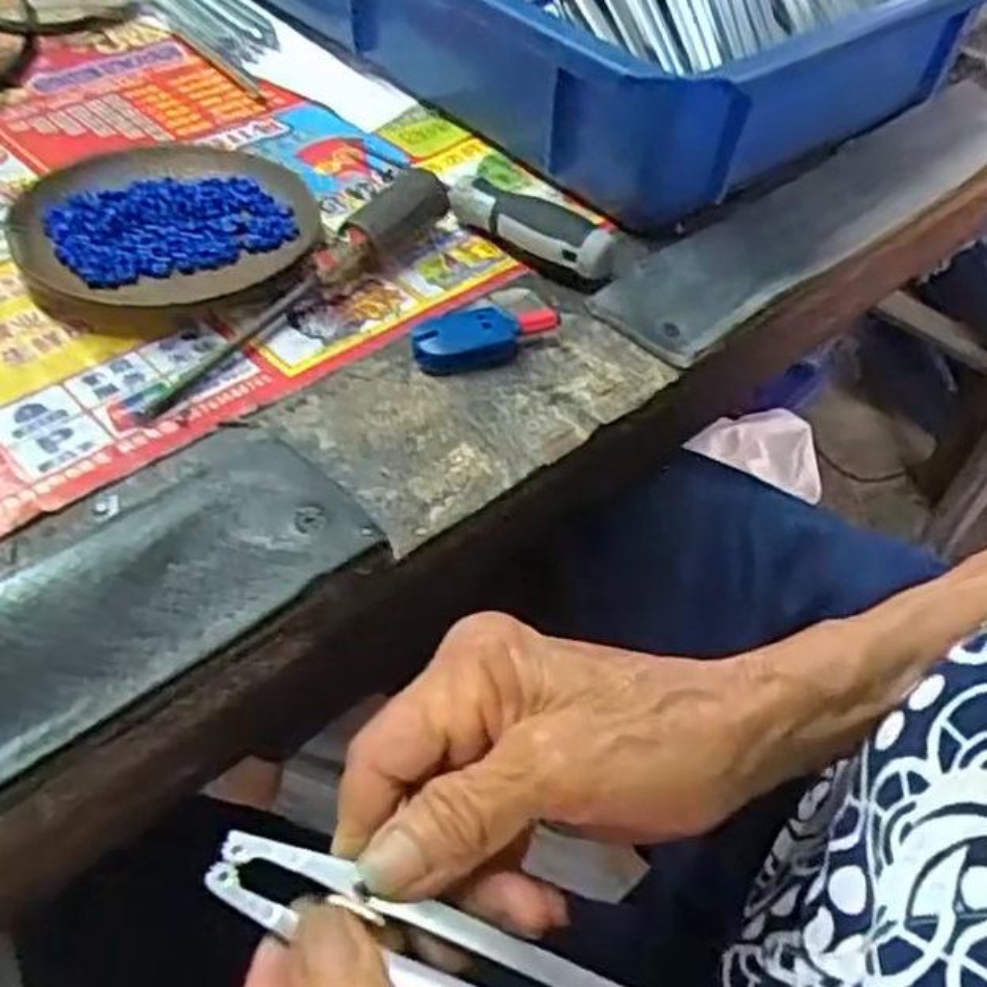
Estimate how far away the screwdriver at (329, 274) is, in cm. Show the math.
Edge pixels: (147, 422), (424, 169)
True size parallel to the image plane ≈ 14.3 cm
Apparent size = √((424 - 147)² + (422 - 169)²) = 375 px
Focal length ≈ 970 px
Distance from the camera = focal length × true size / apparent size = 970 × 14.3 / 375 = 37.0 cm
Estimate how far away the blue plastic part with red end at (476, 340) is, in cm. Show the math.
Edge pixels: (412, 351), (560, 321)
True size parallel to the image plane ≈ 5.7 cm
Apparent size = √((560 - 412)² + (351 - 321)²) = 151 px
Distance from the camera = focal length × true size / apparent size = 970 × 5.7 / 151 = 36.6 cm
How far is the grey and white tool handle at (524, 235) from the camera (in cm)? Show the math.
Edge pixels: (448, 194), (613, 261)
True size parallel to the image plane ≈ 7.4 cm
Apparent size = √((613 - 448)² + (261 - 194)²) = 178 px
Distance from the camera = focal length × true size / apparent size = 970 × 7.4 / 178 = 40.3 cm
